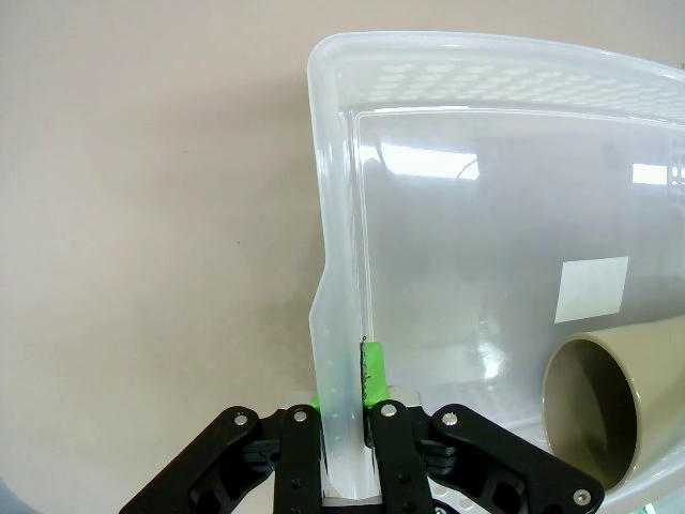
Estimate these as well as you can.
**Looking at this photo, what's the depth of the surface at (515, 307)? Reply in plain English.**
The distance between the lens and the surface at (515, 307) is 18.8cm.

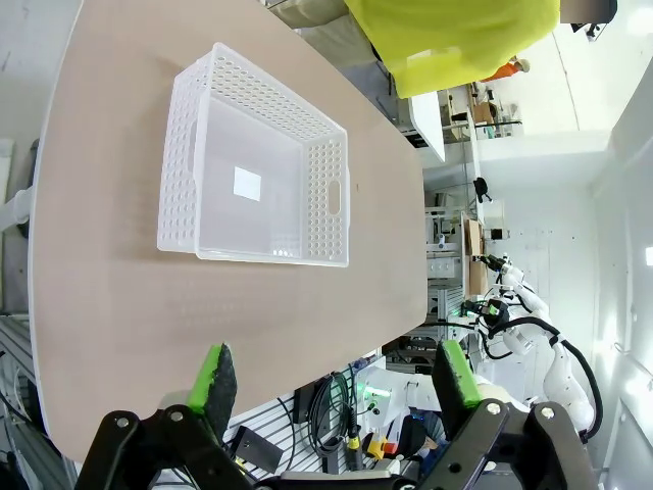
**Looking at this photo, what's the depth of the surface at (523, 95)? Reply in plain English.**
The distance between the lens and the surface at (523, 95) is 361.5cm.

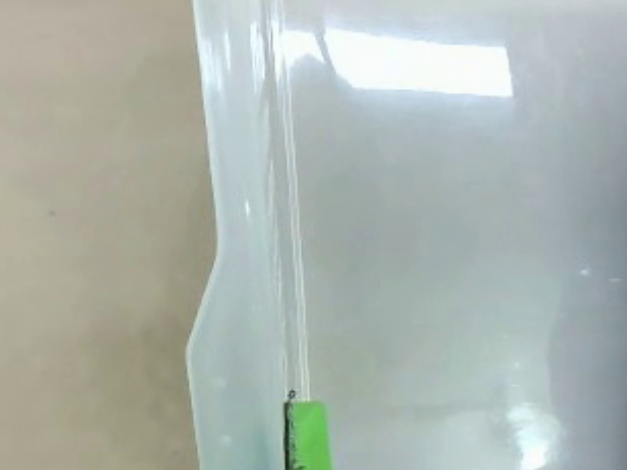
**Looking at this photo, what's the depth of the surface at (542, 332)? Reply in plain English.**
The distance between the lens and the surface at (542, 332) is 19.0cm.

